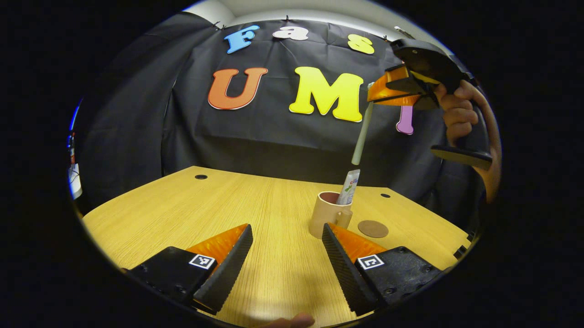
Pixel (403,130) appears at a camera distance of 58.8 cm.
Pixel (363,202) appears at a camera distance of 47.2 cm.
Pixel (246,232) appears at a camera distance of 12.5 cm.
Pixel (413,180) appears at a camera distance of 66.3 cm.
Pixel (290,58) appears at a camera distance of 54.0 cm.
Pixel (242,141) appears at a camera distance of 61.0 cm.
